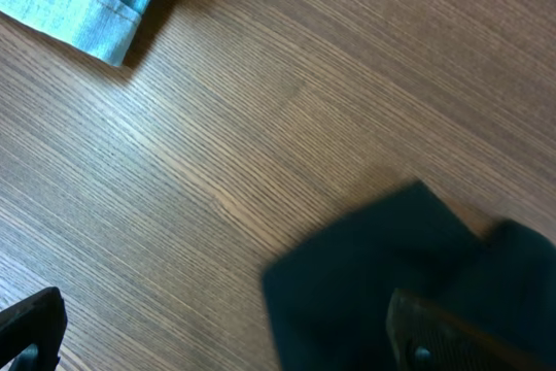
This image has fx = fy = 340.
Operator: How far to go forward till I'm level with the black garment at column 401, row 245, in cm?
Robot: 10.2 cm along the approach axis.
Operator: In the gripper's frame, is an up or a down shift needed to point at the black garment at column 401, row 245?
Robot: The gripper should go down.
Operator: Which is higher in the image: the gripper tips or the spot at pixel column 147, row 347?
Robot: The gripper tips are higher in the image.
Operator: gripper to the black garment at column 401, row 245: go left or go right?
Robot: Hmm, right.
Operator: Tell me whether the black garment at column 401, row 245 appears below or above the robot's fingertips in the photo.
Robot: The black garment at column 401, row 245 appears above the robot's fingertips in the photo.
